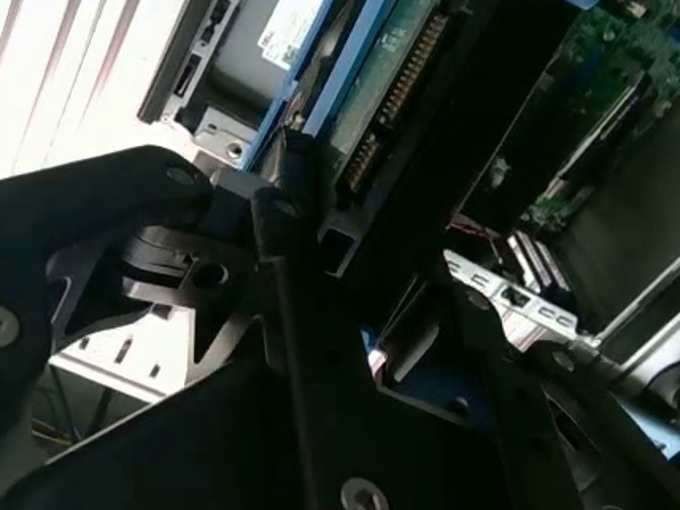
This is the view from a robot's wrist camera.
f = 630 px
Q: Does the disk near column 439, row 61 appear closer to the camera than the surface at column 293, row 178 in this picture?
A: yep
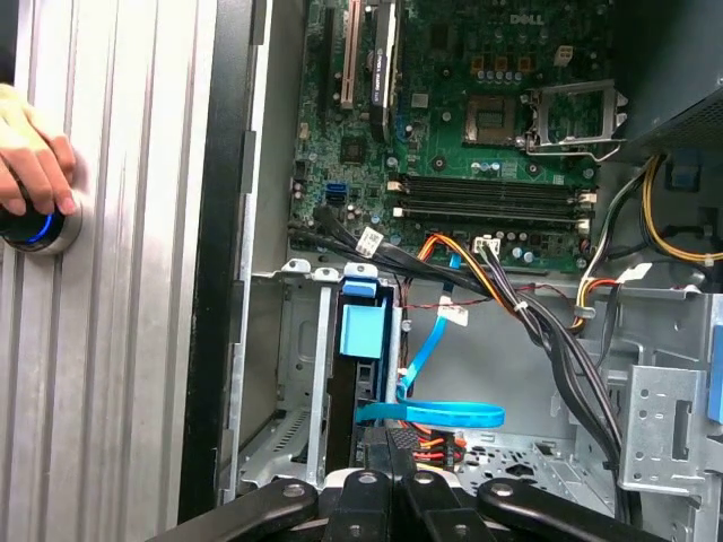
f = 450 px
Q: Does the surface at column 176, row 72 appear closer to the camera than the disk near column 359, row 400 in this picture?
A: nope
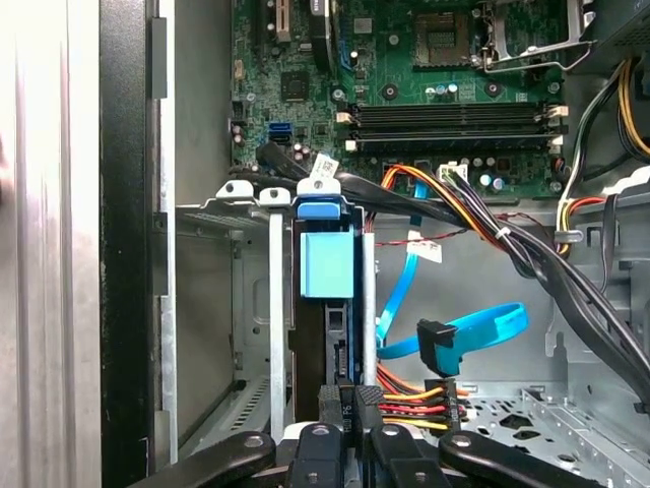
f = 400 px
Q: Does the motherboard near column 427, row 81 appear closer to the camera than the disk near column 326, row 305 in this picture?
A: nope
